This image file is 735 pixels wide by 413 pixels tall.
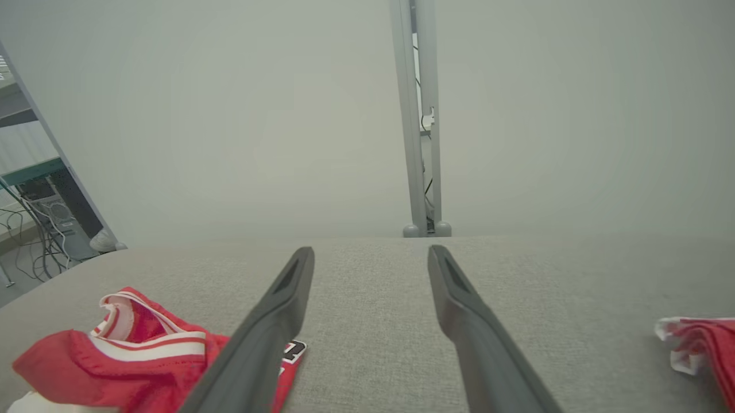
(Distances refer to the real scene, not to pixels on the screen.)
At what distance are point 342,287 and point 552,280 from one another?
0.216m

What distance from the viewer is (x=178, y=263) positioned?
454mm

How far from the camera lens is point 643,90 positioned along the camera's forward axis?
476 millimetres

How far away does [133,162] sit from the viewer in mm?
761

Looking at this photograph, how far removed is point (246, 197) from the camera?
0.744m

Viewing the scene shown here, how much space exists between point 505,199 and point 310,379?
0.561 metres

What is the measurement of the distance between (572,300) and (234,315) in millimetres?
337

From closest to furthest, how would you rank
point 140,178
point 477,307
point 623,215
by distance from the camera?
point 477,307
point 623,215
point 140,178

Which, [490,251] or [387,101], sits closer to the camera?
[490,251]

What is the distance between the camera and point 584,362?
198 millimetres

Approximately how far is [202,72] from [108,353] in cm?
64.9

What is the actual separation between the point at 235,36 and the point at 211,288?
52.8cm

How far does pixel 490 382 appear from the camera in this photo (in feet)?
0.200

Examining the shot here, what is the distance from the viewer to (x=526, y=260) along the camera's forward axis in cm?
31.4

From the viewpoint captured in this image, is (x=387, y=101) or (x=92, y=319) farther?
(x=387, y=101)

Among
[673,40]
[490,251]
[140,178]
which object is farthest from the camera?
[140,178]

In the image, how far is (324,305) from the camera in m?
0.293

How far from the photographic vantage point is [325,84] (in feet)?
1.927

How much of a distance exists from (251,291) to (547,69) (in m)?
0.616

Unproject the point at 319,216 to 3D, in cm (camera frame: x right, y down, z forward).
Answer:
(-11.9, -3.3, 72.6)

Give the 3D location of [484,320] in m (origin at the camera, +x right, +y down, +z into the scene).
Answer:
(0.032, 0.025, 0.075)

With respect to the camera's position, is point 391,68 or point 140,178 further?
point 140,178

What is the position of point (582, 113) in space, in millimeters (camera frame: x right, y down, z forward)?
(405, -218, 514)
